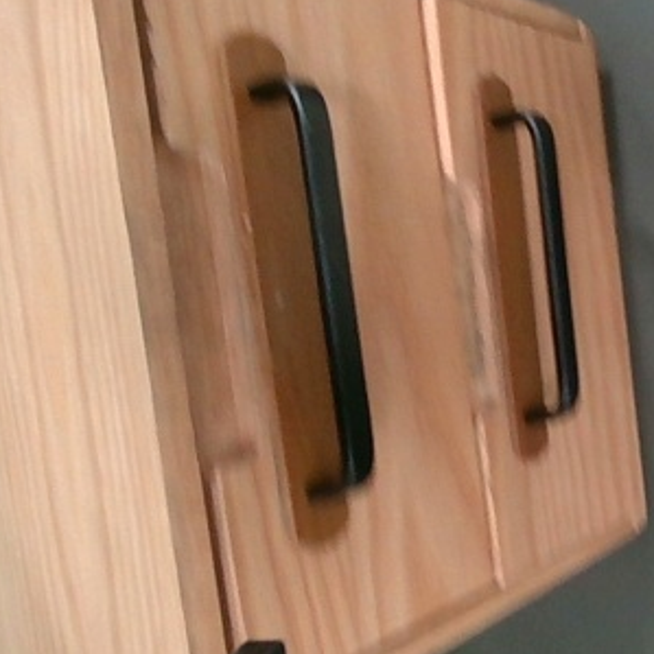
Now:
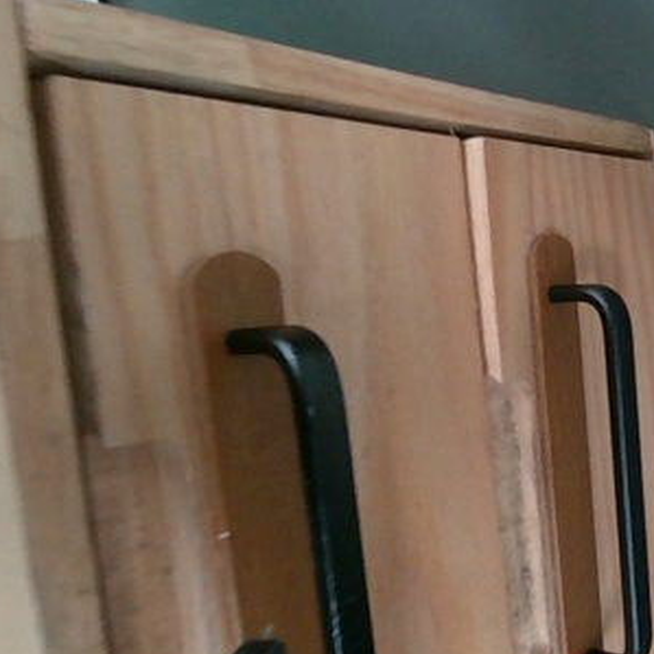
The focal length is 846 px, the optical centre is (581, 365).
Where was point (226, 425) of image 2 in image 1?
[248, 151]
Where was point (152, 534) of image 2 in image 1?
[199, 213]
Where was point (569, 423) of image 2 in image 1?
[512, 225]
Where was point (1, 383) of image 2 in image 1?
[104, 81]
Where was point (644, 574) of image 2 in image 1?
[572, 337]
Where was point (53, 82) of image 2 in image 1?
out of view
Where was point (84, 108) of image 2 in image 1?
out of view
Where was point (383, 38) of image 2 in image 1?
out of view
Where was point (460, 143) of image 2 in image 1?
out of view
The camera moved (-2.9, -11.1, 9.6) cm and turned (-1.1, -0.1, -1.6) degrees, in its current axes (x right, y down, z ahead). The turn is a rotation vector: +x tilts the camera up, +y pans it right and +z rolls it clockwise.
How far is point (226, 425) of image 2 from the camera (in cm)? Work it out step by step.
Same point in image 1: (248, 151)
Lens distortion: small
Corrected for the turn = (248, 151) rotated by (1.1, 0.1, 1.6) degrees = (254, 125)
Shift in y = 125 - 425 = -300 px
Pixels from centre = 125 - 365 = -240 px
Depth = (focal length * move down - pixels from centre * move ahead) / shift = (846 * (-11.1) - (-240) * 9.6) / (-300) = (-9390.6 - (-2304)) / (-300) = -7086.6 / (-300) = 23.6 cm
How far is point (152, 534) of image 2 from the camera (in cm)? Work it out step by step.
Same point in image 1: (199, 213)
Lens distortion: small
Corrected for the turn = (199, 213) rotated by (1.1, 0.1, 1.6) degrees = (204, 186)
Shift in y = 186 - 534 = -348 px
Pixels from centre = 186 - 365 = -179 px
Depth = (focal length * move down - pixels from centre * move ahead) / shift = (846 * (-11.1) - (-179) * 9.6) / (-348) = (-9390.6 - (-1718.4)) / (-348) = -7672.2 / (-348) = 22.0 cm
